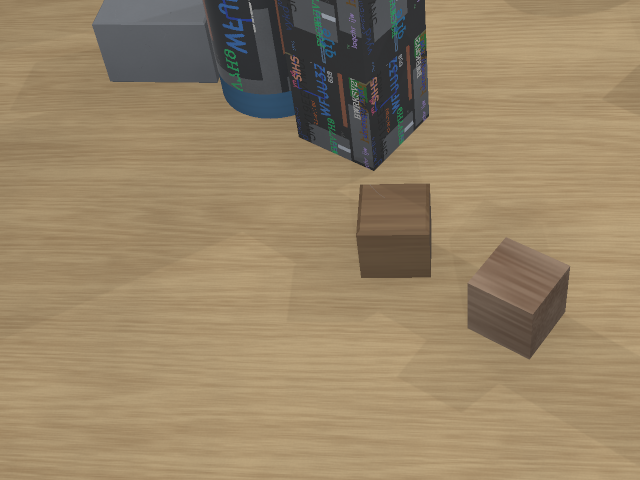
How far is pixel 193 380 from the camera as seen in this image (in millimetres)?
394

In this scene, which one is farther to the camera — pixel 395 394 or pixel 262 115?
pixel 262 115

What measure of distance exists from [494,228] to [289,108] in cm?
12.1

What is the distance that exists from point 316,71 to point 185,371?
140 mm

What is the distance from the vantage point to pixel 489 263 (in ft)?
1.25

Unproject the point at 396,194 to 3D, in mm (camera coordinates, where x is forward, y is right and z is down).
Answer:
(410, 31, -18)

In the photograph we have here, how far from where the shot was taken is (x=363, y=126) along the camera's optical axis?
17.48 inches

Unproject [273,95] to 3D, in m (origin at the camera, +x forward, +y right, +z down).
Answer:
(0.484, -0.022, -0.068)

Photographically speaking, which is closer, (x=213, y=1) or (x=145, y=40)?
(x=213, y=1)

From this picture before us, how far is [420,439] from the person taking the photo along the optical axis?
1.200 feet

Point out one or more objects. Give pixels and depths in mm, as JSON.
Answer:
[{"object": "block", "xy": [394, 230], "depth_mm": 397}]

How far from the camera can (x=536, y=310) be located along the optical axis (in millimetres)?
366

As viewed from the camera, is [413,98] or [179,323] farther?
[413,98]

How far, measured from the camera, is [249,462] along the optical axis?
1.203 ft

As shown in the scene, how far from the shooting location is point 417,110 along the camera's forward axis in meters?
0.47

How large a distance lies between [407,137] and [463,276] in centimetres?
8.7

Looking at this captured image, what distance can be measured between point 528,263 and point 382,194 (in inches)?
2.61

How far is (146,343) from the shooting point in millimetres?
409
